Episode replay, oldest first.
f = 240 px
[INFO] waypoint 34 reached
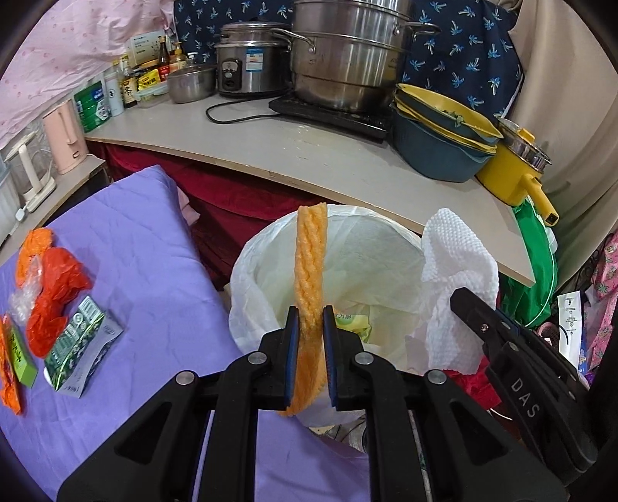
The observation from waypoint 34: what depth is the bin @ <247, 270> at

Around 9.1 inches.

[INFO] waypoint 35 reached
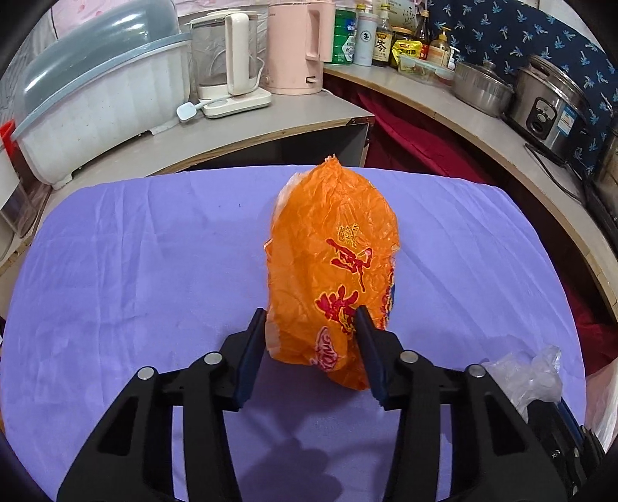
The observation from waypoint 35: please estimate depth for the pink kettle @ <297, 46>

Around 14.6 inches.

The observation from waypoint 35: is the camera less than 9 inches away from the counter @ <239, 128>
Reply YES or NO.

NO.

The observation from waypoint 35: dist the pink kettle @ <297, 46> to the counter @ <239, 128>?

Around 9.9 inches.

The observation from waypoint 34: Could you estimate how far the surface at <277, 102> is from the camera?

Around 18.2 inches.

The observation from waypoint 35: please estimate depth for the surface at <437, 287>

Around 6.1 inches.

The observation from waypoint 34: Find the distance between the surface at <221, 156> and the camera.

Around 14.6 inches.

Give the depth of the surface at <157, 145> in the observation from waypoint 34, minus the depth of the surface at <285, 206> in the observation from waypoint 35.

10.8 inches.

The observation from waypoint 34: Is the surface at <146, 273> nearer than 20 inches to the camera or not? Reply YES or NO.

YES.

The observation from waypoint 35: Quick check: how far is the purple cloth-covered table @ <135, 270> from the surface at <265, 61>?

Around 21.3 inches.

